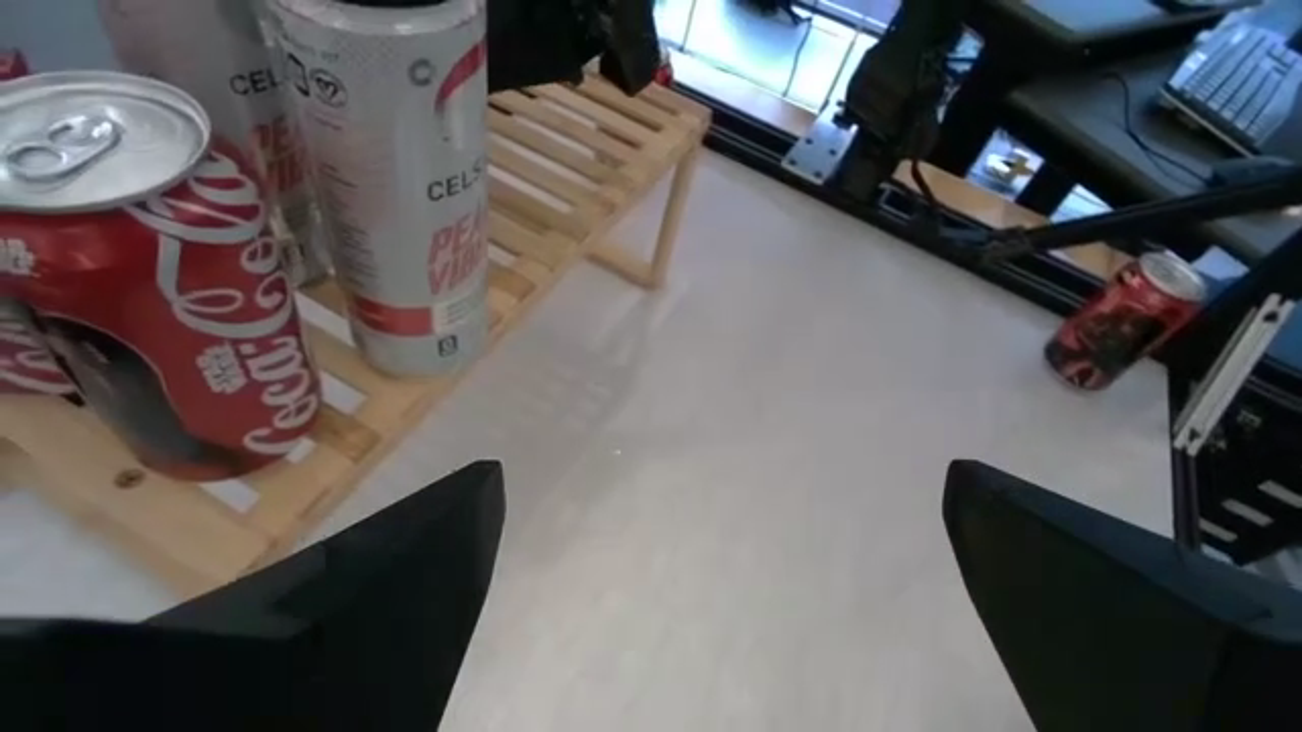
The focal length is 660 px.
Making a collage where they overlap and the real depth order is kept, which of the silver can @ (192, 41) or the red canned beverage @ (1132, 316) goes in front? The silver can
Suppose the image is a map with north at the bottom. Is the silver can @ (192, 41) north of the red canned beverage @ (1132, 316)? No
If a flash went off at the camera, which object would its light reach last, the silver can @ (192, 41) or the red canned beverage @ (1132, 316)? The red canned beverage
A sideways reach starts at the red canned beverage @ (1132, 316) and ends at the silver can @ (192, 41). Which image direction is that, right or left? Left
